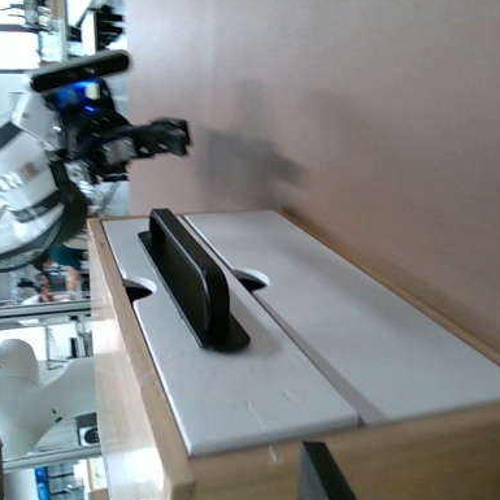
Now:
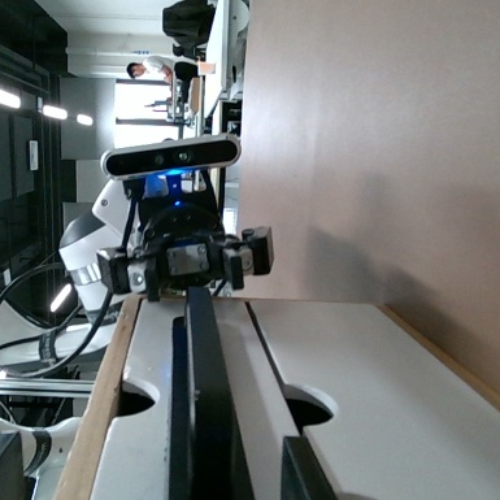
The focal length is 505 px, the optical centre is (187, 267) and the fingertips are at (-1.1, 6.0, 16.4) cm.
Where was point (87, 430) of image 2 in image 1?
[120, 309]
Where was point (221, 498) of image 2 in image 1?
[224, 328]
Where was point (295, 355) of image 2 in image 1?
[232, 250]
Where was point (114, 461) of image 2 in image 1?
[149, 322]
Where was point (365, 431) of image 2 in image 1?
[288, 290]
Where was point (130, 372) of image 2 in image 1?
[126, 273]
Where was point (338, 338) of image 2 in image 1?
[256, 236]
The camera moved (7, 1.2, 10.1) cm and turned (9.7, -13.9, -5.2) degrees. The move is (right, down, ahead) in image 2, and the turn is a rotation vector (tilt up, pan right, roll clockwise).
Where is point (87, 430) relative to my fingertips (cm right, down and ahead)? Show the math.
Match in image 1: (120, 309)
Lens distortion: small
Without the rotation = (120, 309) rotated by (-9.7, 13.9, 5.2) degrees = (235, 396)
Disparity in x = 235 - 87 = 148 px
Pixels from centre = 235 - 187 = 48 px
Depth = (focal length * move right - pixels from centre * move ahead) / disparity = (505 * 7 - 48 * 10.1) / 148 = (3535 - 484.8) / 148 = 3050.2 / 148 = 20.6 cm
Right of the camera = (x - centre x) * depth / focal length = (87 - 187) * 20.6 / 505 = -4.1 cm
Down from the camera = (y - centre y) * depth / focal length = (430 - 267) * 20.6 / 505 = 6.6 cm
Offset = (right, down, depth) - fingertips = (-4.1, 6.6, 20.6) - (-1.1, 6.0, 16.4) = (-3.0, 0.6, 4.2) cm
If I closed now, would that point be between the fingertips? no
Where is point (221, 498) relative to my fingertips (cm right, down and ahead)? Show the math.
Match in image 1: (224, 328)
Lens distortion: small
Without the rotation = (224, 328) rotated by (-9.7, 13.9, 5.2) degrees = (346, 432)
Disparity in x = 346 - 221 = 125 px
Pixels from centre = 346 - 187 = 159 px
Depth = (focal length * move right - pixels from centre * move ahead) / disparity = (505 * 7 - 159 * 10.1) / 125 = (3535 - 1605.9) / 125 = 1929.1 / 125 = 15.4 cm
Right of the camera = (x - centre x) * depth / focal length = (221 - 187) * 15.4 / 505 = 1.0 cm
Down from the camera = (y - centre y) * depth / focal length = (498 - 267) * 15.4 / 505 = 7.0 cm
Offset = (right, down, depth) - fingertips = (1.0, 7.0, 15.4) - (-1.1, 6.0, 16.4) = (2.1, 1.0, -1.0) cm
If I closed now, would that point be between the fingertips? maybe
